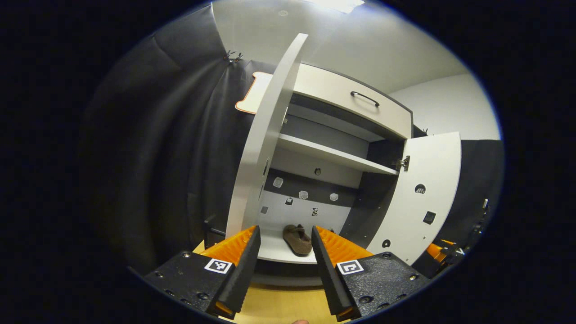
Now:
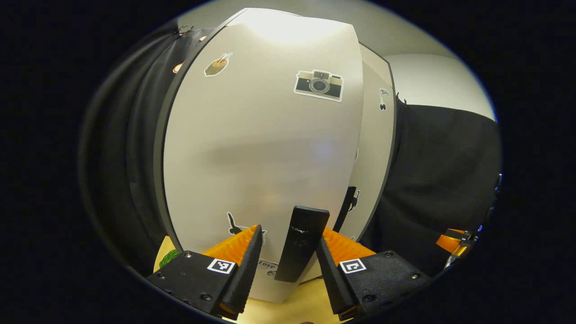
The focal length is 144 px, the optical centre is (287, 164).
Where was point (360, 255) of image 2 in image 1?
on the gripper
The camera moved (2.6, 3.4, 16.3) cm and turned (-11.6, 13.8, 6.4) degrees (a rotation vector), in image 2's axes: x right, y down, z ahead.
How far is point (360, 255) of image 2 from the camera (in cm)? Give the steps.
In image 1: it moves with the camera, so can't triangulate
Depth by eye ≈ 7.8 cm
